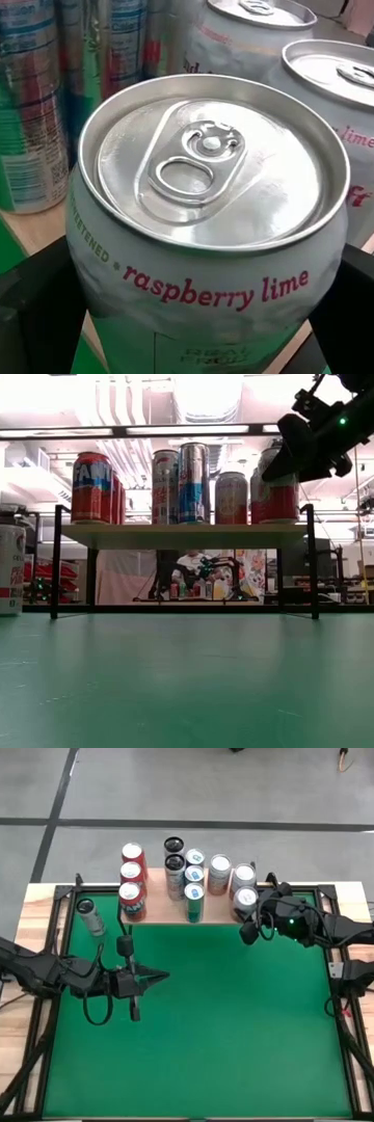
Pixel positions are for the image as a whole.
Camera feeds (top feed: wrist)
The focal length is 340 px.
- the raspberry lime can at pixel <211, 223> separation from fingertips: 4.7 centimeters
